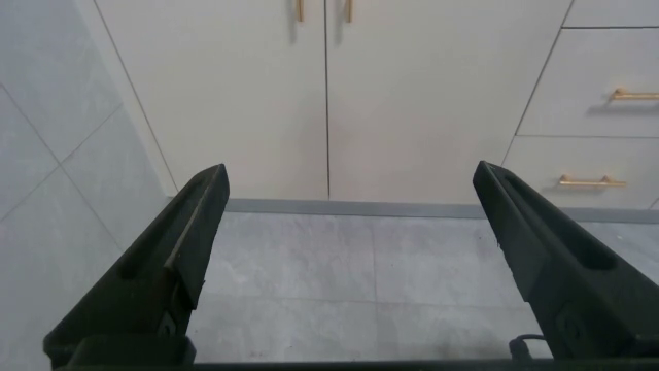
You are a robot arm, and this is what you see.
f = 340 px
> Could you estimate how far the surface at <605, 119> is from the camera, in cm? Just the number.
72.5
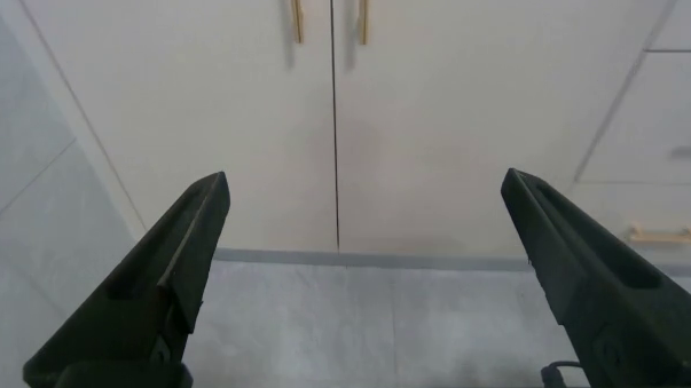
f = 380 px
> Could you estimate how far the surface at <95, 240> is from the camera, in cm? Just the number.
66.5
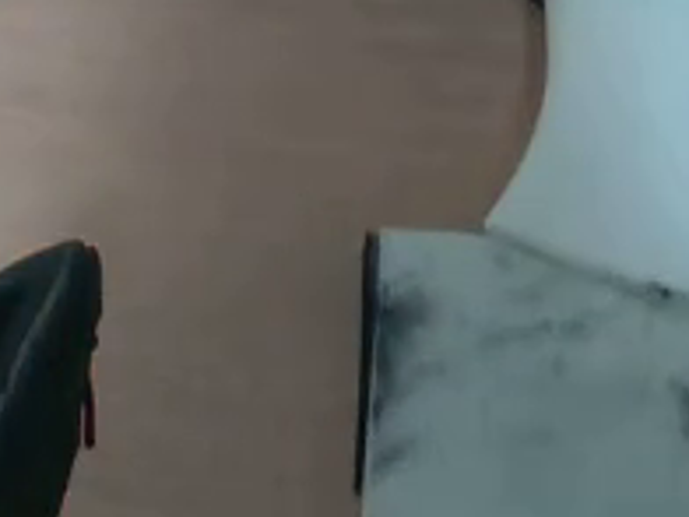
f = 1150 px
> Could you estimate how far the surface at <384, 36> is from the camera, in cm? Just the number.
16.8
